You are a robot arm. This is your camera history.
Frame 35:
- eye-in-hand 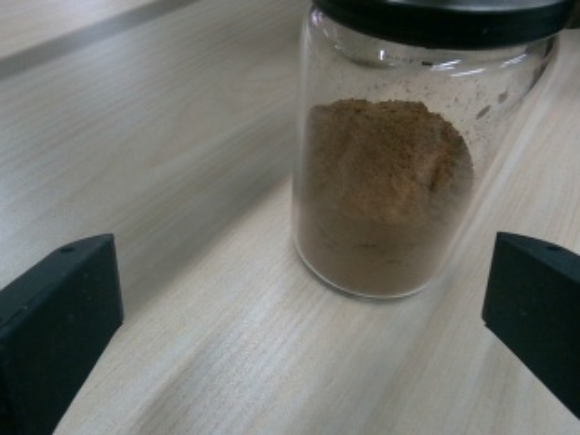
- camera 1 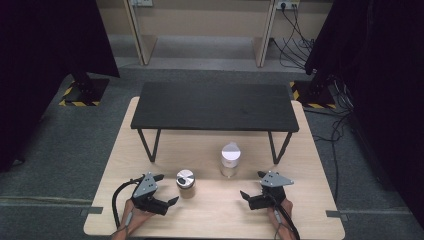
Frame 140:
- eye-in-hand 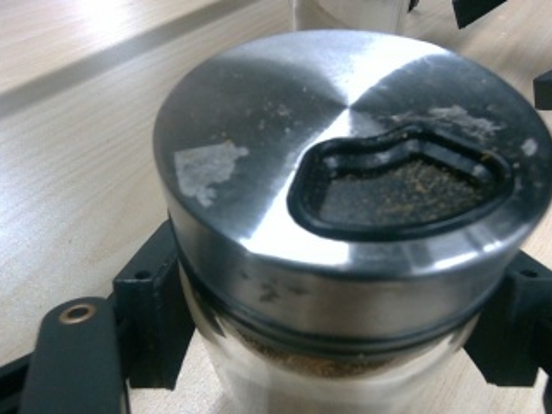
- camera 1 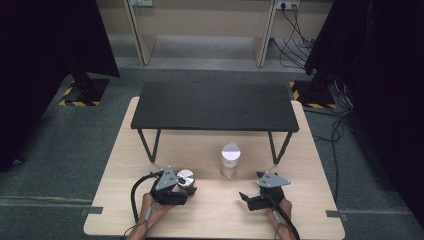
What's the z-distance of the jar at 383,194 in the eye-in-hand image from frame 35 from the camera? 0.118 m
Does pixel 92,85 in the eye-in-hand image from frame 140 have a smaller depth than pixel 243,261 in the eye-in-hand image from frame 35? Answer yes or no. no
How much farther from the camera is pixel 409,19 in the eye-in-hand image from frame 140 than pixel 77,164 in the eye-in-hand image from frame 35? 0.152 m
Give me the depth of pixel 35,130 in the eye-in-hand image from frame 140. 0.256 m
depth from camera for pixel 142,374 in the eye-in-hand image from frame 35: 0.127 m
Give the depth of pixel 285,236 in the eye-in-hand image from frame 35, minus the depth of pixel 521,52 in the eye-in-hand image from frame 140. -0.132 m
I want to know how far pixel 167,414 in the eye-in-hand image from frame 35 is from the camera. 0.119 m
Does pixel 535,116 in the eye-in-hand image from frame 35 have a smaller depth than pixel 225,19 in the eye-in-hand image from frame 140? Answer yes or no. yes
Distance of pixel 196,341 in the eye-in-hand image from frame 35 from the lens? 0.137 m
